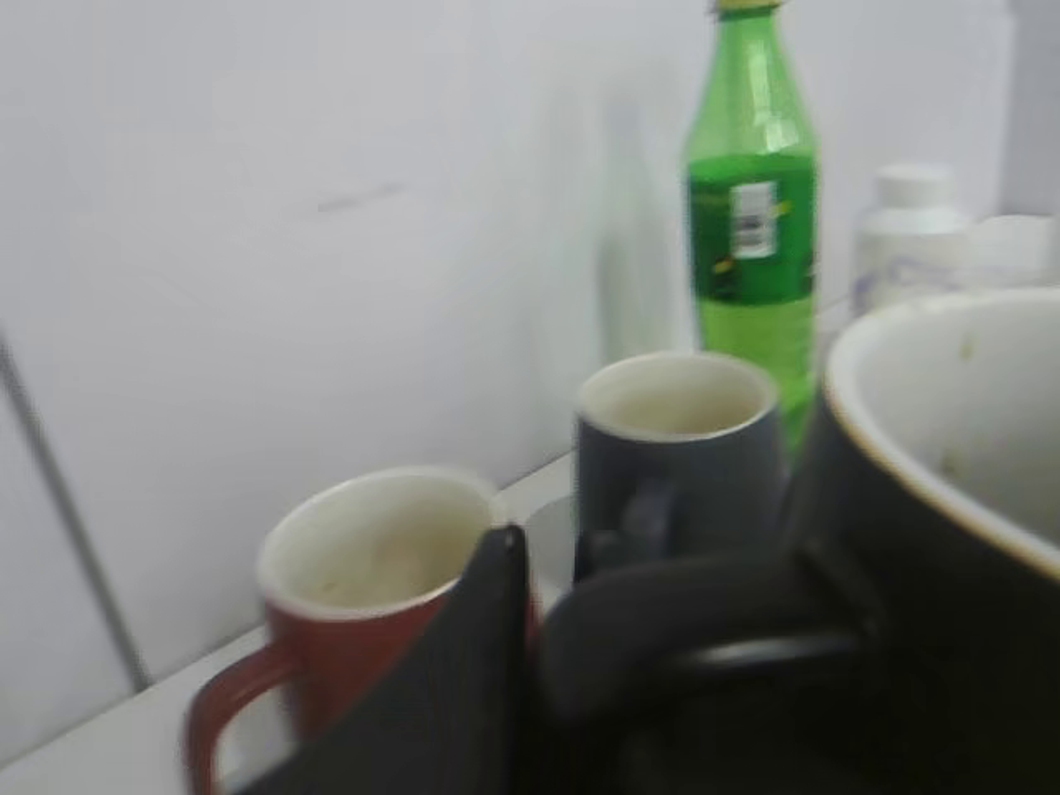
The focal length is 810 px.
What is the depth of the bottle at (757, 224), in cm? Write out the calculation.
True size ≈ 5.5 cm
Edge pixels: (689, 224), (815, 224)
Size in pixels = 815 - 689 = 126 px
Depth = focal length · true size / size in pixels = 810 · 5.5 / 126 = 35.4 cm
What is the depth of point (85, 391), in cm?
29.4
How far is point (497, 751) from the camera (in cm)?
6.7
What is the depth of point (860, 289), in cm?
48.8
